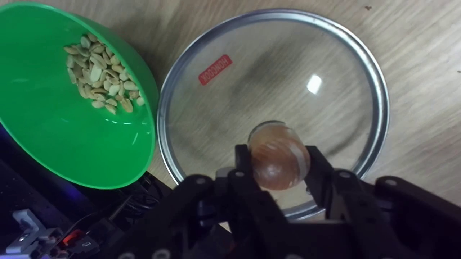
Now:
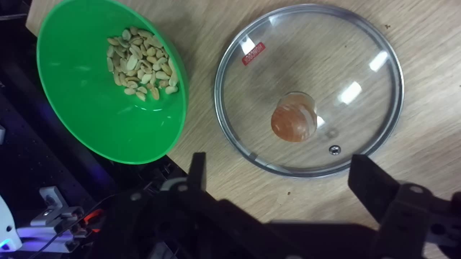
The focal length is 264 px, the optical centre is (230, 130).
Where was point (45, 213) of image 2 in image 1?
[21, 239]
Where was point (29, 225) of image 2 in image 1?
[5, 252]
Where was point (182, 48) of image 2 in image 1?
[139, 51]
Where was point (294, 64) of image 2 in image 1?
[266, 60]
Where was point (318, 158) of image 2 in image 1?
hidden
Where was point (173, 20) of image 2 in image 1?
[125, 19]
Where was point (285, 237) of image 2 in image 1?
on the gripper
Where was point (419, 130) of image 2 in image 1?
[413, 124]
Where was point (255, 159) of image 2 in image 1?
hidden
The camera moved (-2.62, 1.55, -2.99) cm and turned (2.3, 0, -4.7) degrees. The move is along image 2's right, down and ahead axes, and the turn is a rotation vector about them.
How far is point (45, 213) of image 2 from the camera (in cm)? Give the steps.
Match in image 1: (21, 239)
Lens distortion: small
With the camera's turn undone = (21, 239) rotated by (-2.3, 0, 4.7) degrees = (9, 234)
Disparity in x = 9 − 45 = -36 px
Pixels from centre = 9 − 230 = -221 px
Depth = (focal length × move right − pixels from centre × move ahead) / disparity = (264 × (-2.62) − (-221) × (-2.99)) / (-36) = (-691.68 − 660.79) / (-36) = -1352.47 / (-36) = 37.6 cm
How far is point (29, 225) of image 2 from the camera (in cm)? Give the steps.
Match in image 1: (5, 252)
Lens distortion: small
With the camera's turn undone = (5, 252) rotated by (-2.3, 0, 4.7) degrees = (-9, 246)
Disparity in x = -9 − 29 = -38 px
Pixels from centre = -9 − 230 = -239 px
Depth = (focal length × move right − pixels from centre × move ahead) / disparity = (264 × (-2.62) − (-239) × (-2.99)) / (-38) = (-691.68 − 714.61) / (-38) = -1406.29 / (-38) = 37.0 cm
